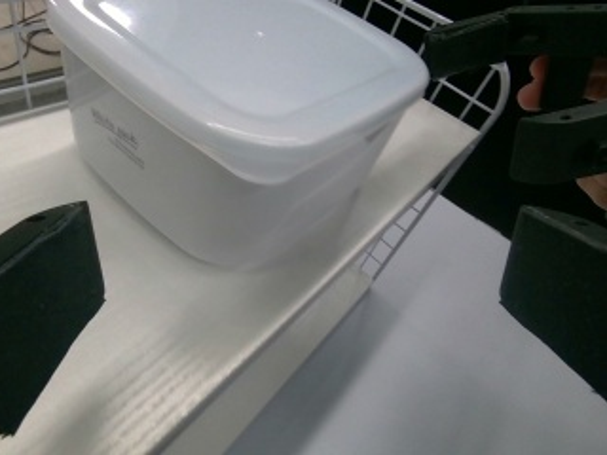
Question: Could you tell me how far apart the container at (x=241, y=122) and the surface at (x=435, y=376) really are?
[1] 0.357 m
[2] 0.713 m
Answer: [1] 0.357 m

Question: Could you tell me how far apart the surface at (x=50, y=336) and the surface at (x=190, y=116) really are?
[1] 0.319 m
[2] 0.146 m
[3] 0.067 m
[4] 0.698 m
Answer: [3] 0.067 m

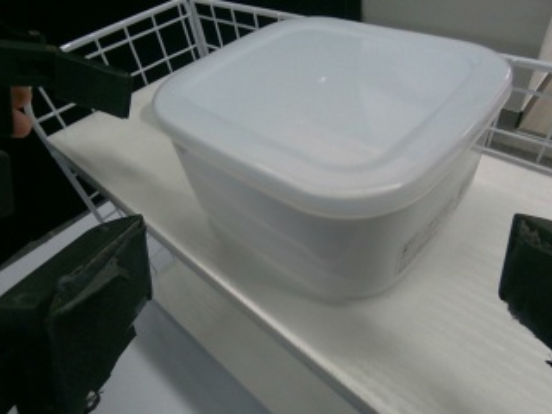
Question: Could you tell me how far apart the surface at (x=76, y=87) and the surface at (x=485, y=31) really are?
[1] 0.605 m
[2] 2.548 m
[3] 1.578 m
[4] 0.977 m
Answer: [3] 1.578 m

Question: Could you tell me how far apart the surface at (x=301, y=99) and the surface at (x=368, y=290) really are?
[1] 0.080 m
[2] 0.165 m
[3] 0.715 m
[4] 0.344 m
Answer: [1] 0.080 m

